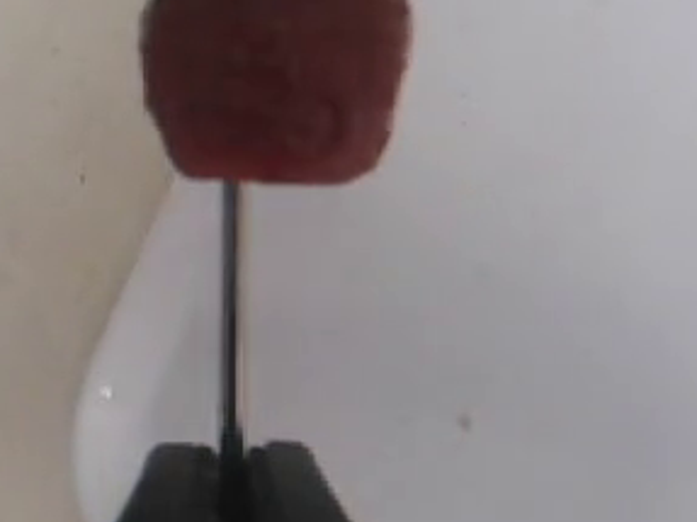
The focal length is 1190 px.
From this vantage point, how far off is the spot at pixel (27, 472)? Measure in millimeters.
Answer: 322
Distance, the spot at pixel (27, 472) to the spot at pixel (95, 491)? Measure in millimeters.
Answer: 41
Between the spot at pixel (149, 261) and the spot at pixel (108, 108), what's closest to the camera?
Answer: spot at pixel (149, 261)
What's the z-distance of the spot at pixel (576, 197) from the camera? Measure in millimeters.
Answer: 219
How far is it from the spot at pixel (108, 108) over to the spot at pixel (49, 95)? Measure in millimeters.
Answer: 34
